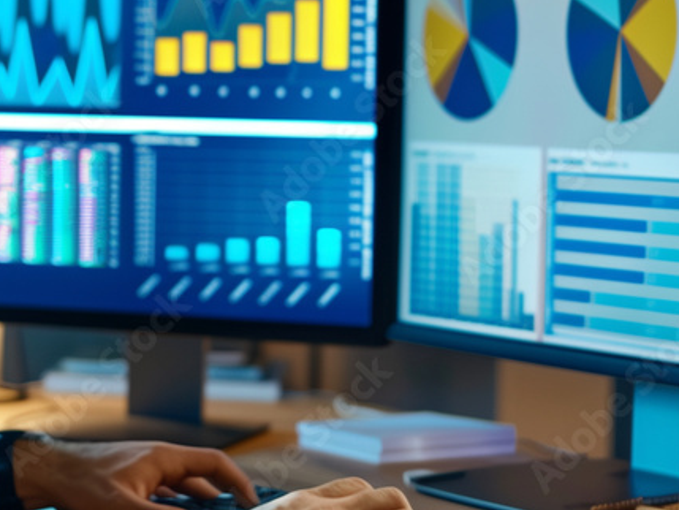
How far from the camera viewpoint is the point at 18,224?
1.56 metres

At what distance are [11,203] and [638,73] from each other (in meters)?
0.67

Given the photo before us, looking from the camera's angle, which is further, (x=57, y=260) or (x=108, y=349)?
(x=108, y=349)

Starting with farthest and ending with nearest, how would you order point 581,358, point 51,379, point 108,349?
1. point 108,349
2. point 51,379
3. point 581,358

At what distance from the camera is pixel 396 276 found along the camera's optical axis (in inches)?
58.8

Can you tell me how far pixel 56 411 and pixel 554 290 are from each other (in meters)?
0.61

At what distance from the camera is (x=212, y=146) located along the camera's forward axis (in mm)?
1513

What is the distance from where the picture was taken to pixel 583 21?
134 cm

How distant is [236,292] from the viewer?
4.98 ft

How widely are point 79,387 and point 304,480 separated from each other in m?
0.52

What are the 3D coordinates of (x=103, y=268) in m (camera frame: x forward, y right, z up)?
(1.54, -0.25, -0.01)

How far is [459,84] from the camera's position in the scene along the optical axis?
56.7 inches

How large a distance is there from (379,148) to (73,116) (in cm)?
33

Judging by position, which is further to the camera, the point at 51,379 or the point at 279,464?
the point at 51,379

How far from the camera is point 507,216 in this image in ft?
4.62

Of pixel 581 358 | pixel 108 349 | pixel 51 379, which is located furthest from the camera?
pixel 108 349

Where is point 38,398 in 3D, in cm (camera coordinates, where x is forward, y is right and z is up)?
(175, -36, -17)

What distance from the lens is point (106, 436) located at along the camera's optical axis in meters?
1.51

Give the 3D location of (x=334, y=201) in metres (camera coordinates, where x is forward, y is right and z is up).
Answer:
(1.49, -0.01, 0.05)

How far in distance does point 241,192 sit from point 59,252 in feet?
0.70

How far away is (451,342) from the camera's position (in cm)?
146

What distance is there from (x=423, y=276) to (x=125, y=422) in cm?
37
